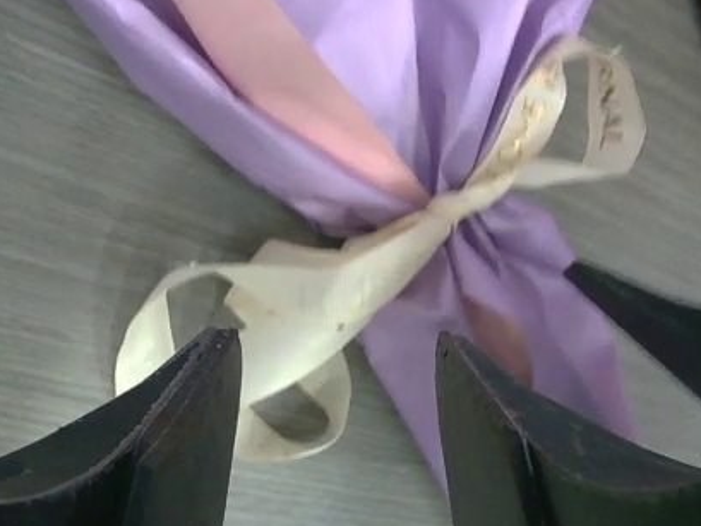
Along the viewing direction, how far away is point column 244, row 386?
I'd estimate 222 millimetres.

How far is point column 494, row 163 away from point column 611, row 93?
About 55 millimetres.

What's the depth to point column 494, row 163?
Looks like 239 millimetres.

Find the distance between point column 28, row 465 and the camera.
Roughly 75 millimetres.

Estimate how far from the lens point column 482, row 338 is.
Maybe 228 millimetres.

For this image, determine the depth of point column 328, row 508.
About 277 millimetres from the camera.

